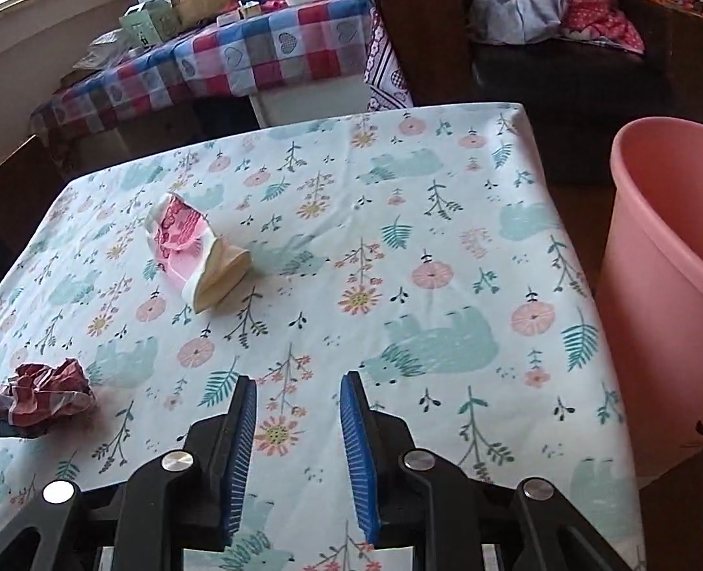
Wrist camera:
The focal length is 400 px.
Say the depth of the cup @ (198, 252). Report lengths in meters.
I'd estimate 0.228 meters.

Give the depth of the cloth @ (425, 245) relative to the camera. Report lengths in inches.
The cloth @ (425, 245) sits about 9.3 inches away.

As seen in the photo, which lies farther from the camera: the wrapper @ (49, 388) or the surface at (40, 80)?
Looks like the surface at (40, 80).

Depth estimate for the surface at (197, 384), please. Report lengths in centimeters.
19.5 centimeters from the camera.

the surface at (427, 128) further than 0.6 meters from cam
no

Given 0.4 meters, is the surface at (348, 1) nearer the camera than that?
no

